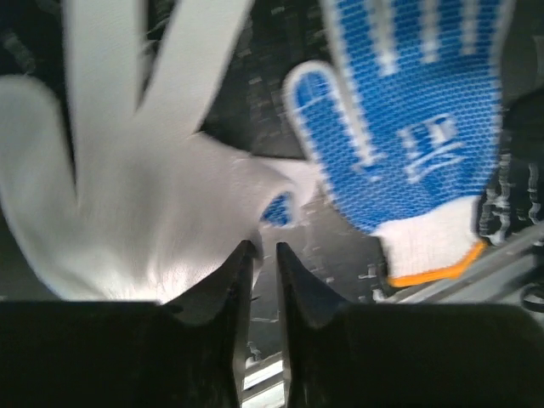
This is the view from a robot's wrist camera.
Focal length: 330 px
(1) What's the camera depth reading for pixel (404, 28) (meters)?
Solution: 0.179 metres.
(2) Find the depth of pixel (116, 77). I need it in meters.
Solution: 0.146 metres.
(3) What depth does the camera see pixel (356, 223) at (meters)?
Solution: 0.205 metres.
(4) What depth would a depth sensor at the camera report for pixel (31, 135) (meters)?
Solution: 0.142 metres.
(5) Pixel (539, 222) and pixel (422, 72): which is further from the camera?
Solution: Pixel (539, 222).
